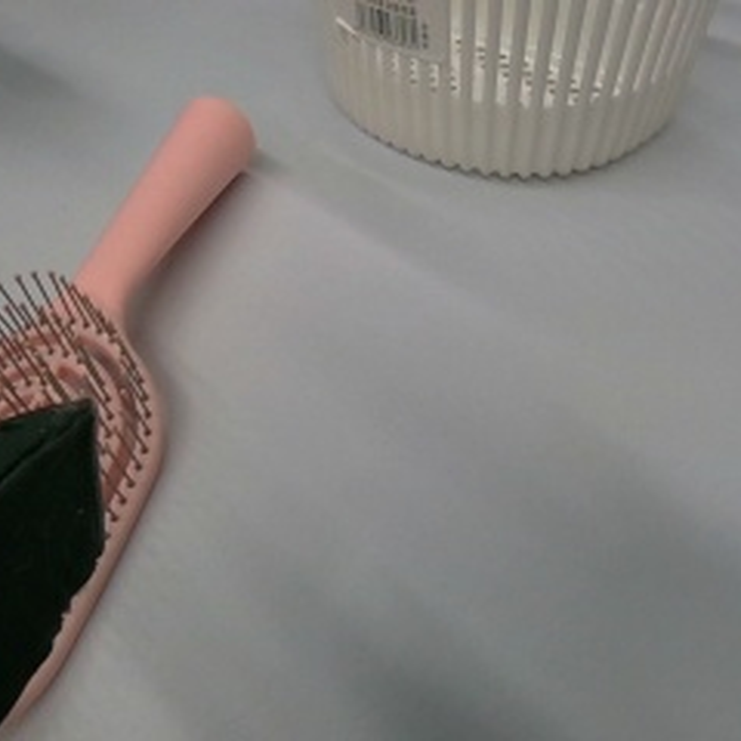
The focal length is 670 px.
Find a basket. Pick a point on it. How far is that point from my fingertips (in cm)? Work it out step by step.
Where the fingertips would meet: pixel (412, 422), depth: about 11.2 cm
Basket: pixel (517, 78), depth: about 21.2 cm
Forward = object depth - fingertip depth = 21.2 - 11.2 = 10.0 cm
Right of the fingertips: about 4.1 cm
Down from the fingertips: about -10.2 cm
Total distance = sqrt(forward^2 + right^2 + down^2) = sqrt(10.0^2 + 4.1^2 + (-10.2)^2) = 14.9 cm
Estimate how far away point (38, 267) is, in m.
0.242
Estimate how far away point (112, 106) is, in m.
0.305
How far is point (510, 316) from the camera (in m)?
0.206
